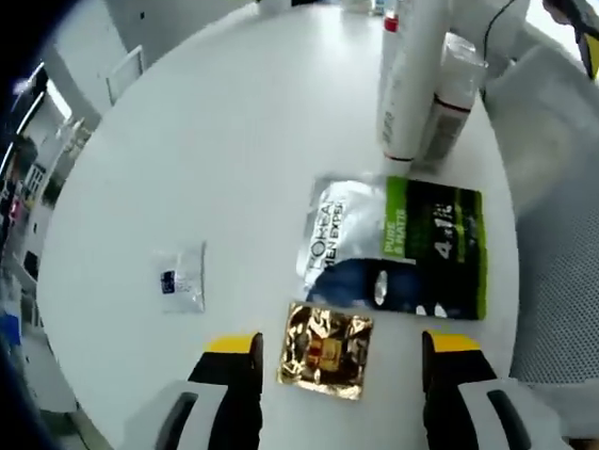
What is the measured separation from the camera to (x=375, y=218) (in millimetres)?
173

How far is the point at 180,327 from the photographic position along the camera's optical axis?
17.2 cm

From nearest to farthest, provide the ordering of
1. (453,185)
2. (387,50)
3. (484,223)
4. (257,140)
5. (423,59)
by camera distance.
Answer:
(423,59)
(387,50)
(484,223)
(453,185)
(257,140)

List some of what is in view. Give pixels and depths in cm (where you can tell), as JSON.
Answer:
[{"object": "grey mesh chair", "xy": [595, 264]}, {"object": "gold foil sachet", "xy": [325, 349], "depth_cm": 14.3}, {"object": "green-and-silver flat pack", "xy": [398, 247], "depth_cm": 15.9}, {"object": "dark label", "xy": [167, 282], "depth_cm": 19.3}]

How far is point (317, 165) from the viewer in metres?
0.209

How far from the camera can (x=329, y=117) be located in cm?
23.5

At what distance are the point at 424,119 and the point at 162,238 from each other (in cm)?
26.4

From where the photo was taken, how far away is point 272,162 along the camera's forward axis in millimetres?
222

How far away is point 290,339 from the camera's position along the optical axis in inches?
5.96

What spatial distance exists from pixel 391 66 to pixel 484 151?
17.1 cm

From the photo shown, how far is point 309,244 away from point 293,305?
4.9cm

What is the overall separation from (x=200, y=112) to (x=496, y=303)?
438 mm

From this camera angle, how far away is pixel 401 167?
17.0cm

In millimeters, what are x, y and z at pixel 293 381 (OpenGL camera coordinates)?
(-9, -114, -138)

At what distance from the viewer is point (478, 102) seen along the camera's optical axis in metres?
0.215

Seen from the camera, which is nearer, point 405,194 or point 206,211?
point 405,194

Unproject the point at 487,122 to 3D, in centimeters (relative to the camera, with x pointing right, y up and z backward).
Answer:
(24.0, 14.4, -19.8)

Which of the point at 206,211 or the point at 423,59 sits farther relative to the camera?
the point at 206,211
